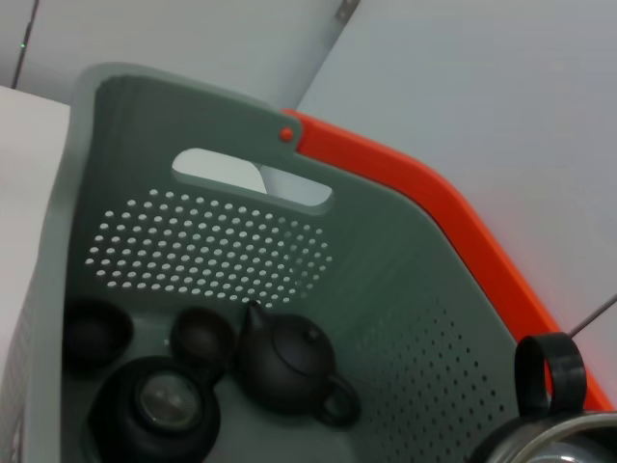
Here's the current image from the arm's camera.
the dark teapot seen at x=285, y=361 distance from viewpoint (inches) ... 16
